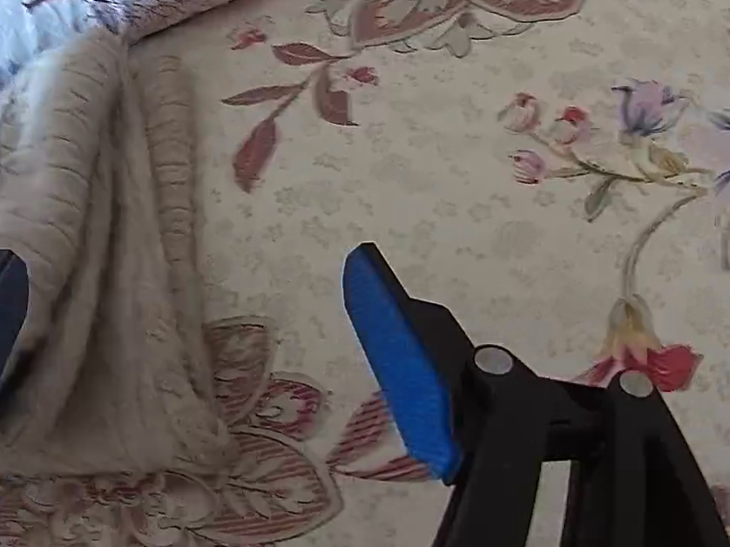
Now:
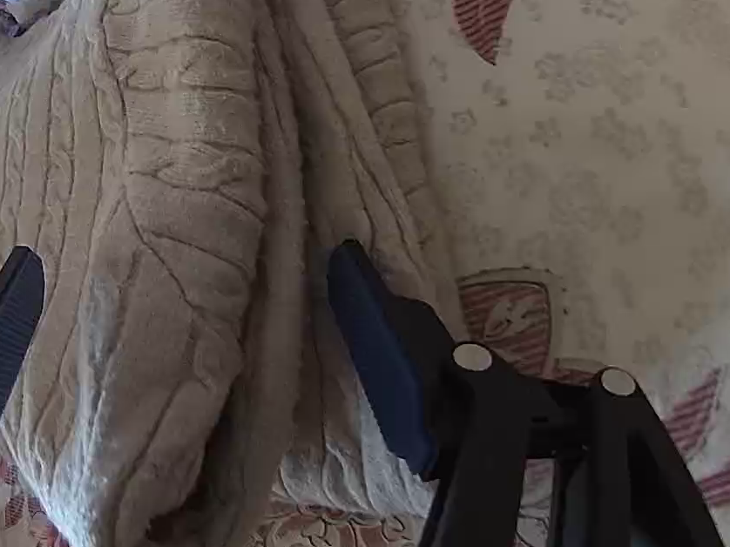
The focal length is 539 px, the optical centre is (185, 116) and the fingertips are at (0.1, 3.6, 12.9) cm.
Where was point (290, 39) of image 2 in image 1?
[119, 162]
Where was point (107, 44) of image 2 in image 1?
out of view
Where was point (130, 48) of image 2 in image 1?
[14, 146]
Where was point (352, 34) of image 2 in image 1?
[160, 165]
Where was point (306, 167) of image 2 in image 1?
[112, 239]
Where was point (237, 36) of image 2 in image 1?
[85, 144]
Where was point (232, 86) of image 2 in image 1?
[76, 170]
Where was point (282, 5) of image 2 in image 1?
[119, 141]
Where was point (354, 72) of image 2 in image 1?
[155, 186]
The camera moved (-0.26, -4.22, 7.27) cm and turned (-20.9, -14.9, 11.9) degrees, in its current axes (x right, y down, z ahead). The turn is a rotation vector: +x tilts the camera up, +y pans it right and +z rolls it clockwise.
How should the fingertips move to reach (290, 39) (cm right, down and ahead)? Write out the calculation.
Match in image 1: (119, 162)
Lens distortion: small
Without the rotation = (119, 162) rotated by (20.9, 14.9, -11.9) degrees = (251, -40)
Disparity in y = -40 - 39 = -79 px
Pixels from centre = -40 - 116 = -156 px
Depth = (focal length × move down - pixels from centre × move ahead) / disparity = (539 × (-4.22) - (-156) × 7.27) / (-79) = (-2274.58 - (-1134.12)) / (-79) = -1140.46 / (-79) = 14.4 cm
Right of the camera = (x - centre x) × depth / focal length = (290 - 185) × 14.4 / 539 = 2.8 cm
Down from the camera = (y - centre y) × depth / focal length = (39 - 116) × 14.4 / 539 = -2.1 cm
From the fingertips = (right, down, depth) - fingertips = (2.8, -2.1, 14.4) - (0.1, 3.6, 12.9) = (2.7, -5.7, 1.5) cm
Between the fingers? no
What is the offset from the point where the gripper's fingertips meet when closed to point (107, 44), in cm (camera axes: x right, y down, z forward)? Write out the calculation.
Match in image 1: out of view, so can't triangulate
Estimated depth ≈ 17.0 cm
Right of the camera = (x - centre x) × depth / focal length = (107 - 185) × 17.0 / 539 = -2.5 cm
Down from the camera = (y - centre y) × depth / focal length = (44 - 116) × 17.0 / 539 = -2.3 cm
From the fingertips = (right, down, depth) - fingertips = (-2.5, -2.3, 17.0) - (0.1, 3.6, 12.9) = (-2.6, -5.9, 4.1) cm
Between the fingers? no
